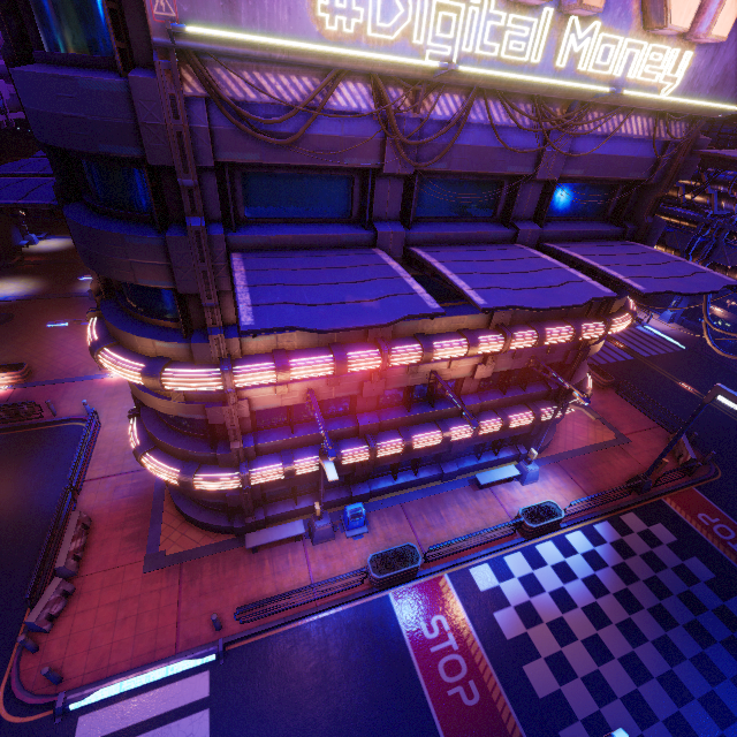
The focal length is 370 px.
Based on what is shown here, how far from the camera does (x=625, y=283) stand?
1001 cm

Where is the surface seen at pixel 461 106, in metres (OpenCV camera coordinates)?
(2.28, -6.44, 9.05)

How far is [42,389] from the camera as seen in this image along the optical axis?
75.4ft

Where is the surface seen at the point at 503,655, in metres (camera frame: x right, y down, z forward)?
(5.06, 10.74, 13.77)

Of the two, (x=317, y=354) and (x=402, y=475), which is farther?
(x=402, y=475)

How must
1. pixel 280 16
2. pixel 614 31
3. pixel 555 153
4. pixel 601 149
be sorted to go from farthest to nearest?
1. pixel 601 149
2. pixel 555 153
3. pixel 614 31
4. pixel 280 16

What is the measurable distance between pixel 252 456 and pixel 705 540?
2228 cm

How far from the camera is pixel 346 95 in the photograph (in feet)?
27.2

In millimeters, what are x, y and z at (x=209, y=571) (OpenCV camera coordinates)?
(-6550, 8347, 15133)

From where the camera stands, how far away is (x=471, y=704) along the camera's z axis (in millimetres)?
12562

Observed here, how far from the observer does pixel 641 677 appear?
534 inches

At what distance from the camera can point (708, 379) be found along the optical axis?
30.7 metres

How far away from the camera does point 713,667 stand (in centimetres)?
1402

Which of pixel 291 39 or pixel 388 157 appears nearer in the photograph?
pixel 291 39

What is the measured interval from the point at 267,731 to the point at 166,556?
7.45m

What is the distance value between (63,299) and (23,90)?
3100cm

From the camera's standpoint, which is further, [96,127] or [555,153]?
[555,153]

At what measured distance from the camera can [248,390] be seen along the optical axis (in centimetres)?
1233

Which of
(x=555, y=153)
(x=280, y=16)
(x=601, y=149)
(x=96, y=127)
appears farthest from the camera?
(x=601, y=149)

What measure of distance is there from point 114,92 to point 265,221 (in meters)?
3.80

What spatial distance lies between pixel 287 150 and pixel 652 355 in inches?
1460

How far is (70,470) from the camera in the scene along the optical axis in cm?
1700

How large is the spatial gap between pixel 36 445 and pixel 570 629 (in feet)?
89.0
